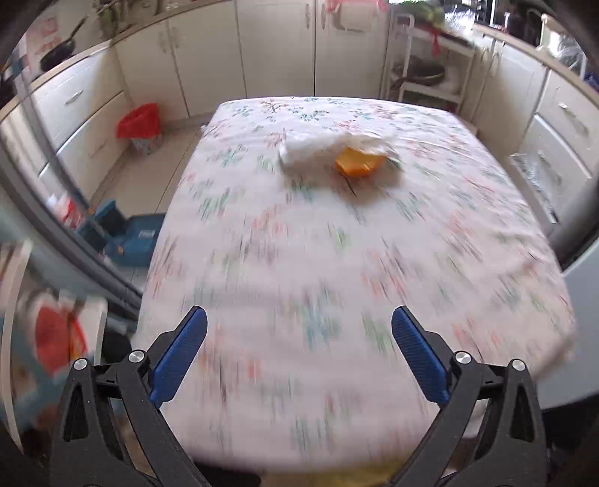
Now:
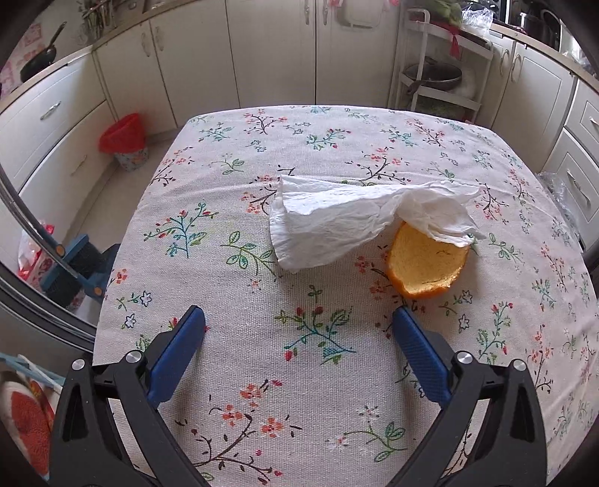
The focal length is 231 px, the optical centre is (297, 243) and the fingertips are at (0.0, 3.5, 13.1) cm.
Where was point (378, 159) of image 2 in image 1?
[343, 126]
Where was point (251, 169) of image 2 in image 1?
[267, 130]
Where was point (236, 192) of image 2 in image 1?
[260, 139]
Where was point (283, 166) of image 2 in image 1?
[286, 128]
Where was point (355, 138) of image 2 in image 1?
[331, 115]
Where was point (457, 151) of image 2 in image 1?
[404, 123]
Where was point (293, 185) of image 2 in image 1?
[292, 135]
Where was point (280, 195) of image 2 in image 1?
[285, 139]
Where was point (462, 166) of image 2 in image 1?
[405, 130]
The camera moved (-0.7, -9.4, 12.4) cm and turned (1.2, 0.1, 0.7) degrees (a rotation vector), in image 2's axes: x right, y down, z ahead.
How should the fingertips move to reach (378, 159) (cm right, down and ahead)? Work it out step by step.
In image 1: (343, 126)
Lens distortion: large, but it has little effect on this depth
Corrected for the turn = (343, 126) rotated by (-1.2, -0.1, -0.7) degrees = (341, 132)
Shift in x = 341 - 378 = -37 px
Pixels from centre = 341 - 297 = 44 px
Depth = (focal length × move right - pixels from centre × move ahead) / shift = (231 × (-0.7) - 44 × 12.4) / (-37) = (-161.7 - 545.6) / (-37) = -707.3 / (-37) = 19.1 cm
Right of the camera ≈ 7.4 cm
Down from the camera ≈ -7.6 cm
From the fingertips = (right, down, depth) - fingertips = (7.4, -7.6, 19.1) - (0.0, 3.5, 13.1) = (7.4, -11.1, 6.0) cm
Would the fingertips close on that exact spot? no
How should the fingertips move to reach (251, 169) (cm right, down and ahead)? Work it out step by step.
In image 1: (267, 130)
Lens distortion: too large to triangulate
Depth by eye ≈ 17.7 cm
Right of the camera ≈ -3.8 cm
Down from the camera ≈ -5.9 cm
From the fingertips = (right, down, depth) - fingertips = (-3.8, -5.9, 17.7) - (0.0, 3.5, 13.1) = (-3.8, -9.4, 4.6) cm
Would the fingertips close on that exact spot? no
